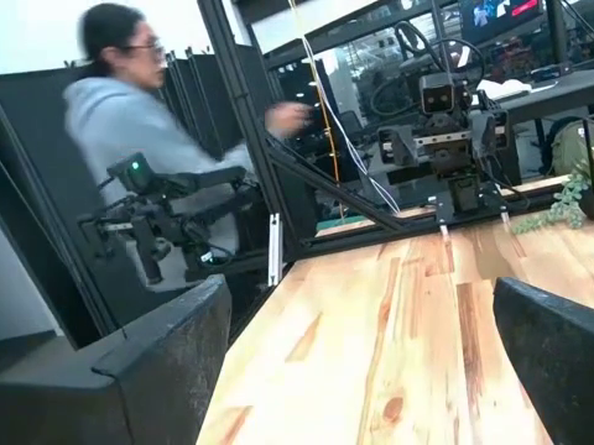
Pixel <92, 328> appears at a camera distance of 271.1cm.
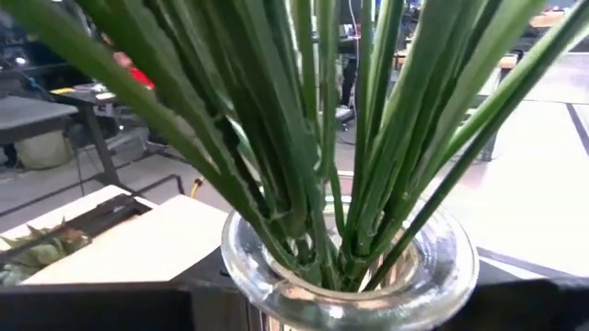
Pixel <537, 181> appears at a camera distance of 226.2cm.
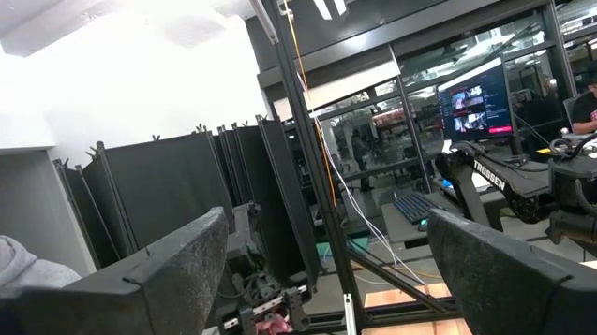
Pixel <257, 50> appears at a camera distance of 360.0cm.
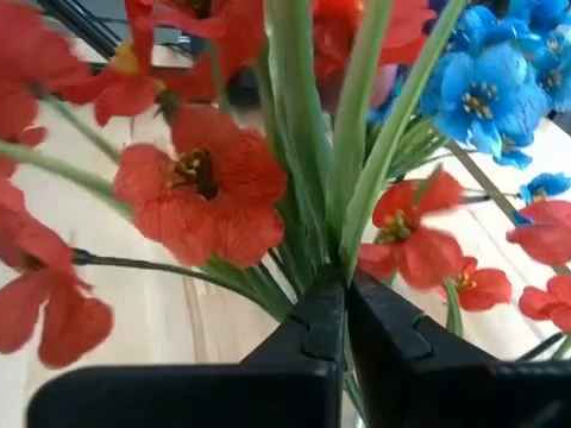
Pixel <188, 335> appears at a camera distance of 34.8cm.
